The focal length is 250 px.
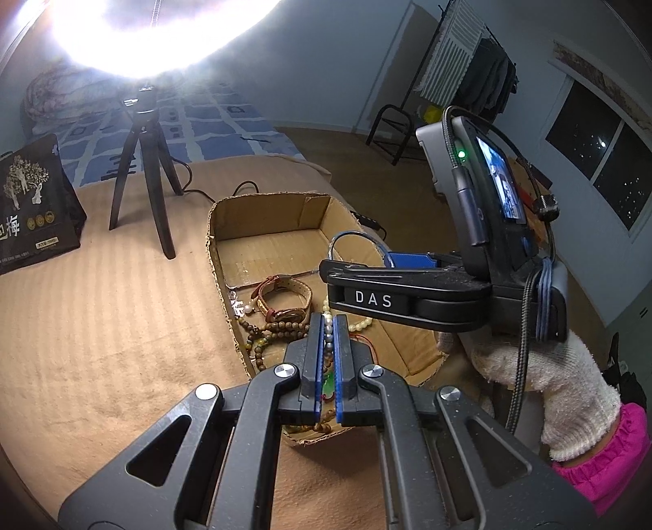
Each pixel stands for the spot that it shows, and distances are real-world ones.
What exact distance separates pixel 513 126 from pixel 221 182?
2819mm

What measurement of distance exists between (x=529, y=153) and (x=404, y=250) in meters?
2.189

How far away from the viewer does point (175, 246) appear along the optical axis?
0.932 feet

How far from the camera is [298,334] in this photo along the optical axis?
9.32 inches

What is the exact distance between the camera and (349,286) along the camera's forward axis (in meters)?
0.129

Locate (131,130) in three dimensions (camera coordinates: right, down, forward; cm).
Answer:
(-22.2, -14.4, 19.2)

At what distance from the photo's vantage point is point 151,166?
0.717ft

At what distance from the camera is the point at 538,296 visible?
0.073 m

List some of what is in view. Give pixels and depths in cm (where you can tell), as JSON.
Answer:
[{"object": "bangle", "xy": [354, 235]}, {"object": "open cardboard box", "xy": [261, 203], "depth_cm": 30.0}, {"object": "black tripod", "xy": [153, 173], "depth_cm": 22.4}]

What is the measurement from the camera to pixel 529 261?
0.331ft

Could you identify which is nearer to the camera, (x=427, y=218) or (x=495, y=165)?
(x=495, y=165)

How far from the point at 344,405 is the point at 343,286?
7.3 cm

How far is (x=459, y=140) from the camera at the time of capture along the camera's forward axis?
97 millimetres

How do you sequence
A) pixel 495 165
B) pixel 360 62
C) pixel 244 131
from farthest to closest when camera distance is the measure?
pixel 360 62
pixel 244 131
pixel 495 165

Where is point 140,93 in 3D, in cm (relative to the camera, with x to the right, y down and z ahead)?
(-19.6, -17.3, 16.5)

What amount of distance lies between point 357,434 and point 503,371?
171 mm

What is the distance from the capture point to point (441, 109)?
5.339ft

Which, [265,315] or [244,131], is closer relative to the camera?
[265,315]
